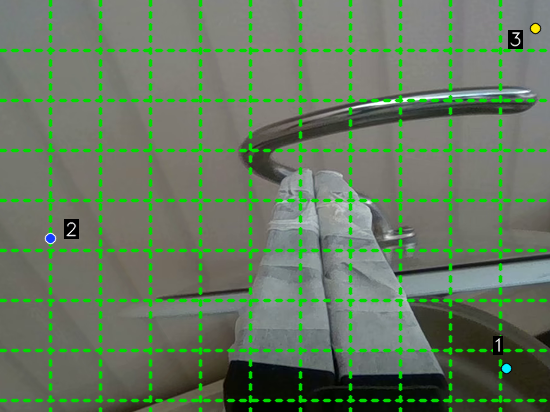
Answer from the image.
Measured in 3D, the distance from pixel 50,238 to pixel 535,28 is 52.1 centimeters.
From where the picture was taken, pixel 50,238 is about 40.7 centimeters away.
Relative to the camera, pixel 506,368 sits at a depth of 35.8 centimeters.
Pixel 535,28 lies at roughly 40.7 centimeters from the camera.
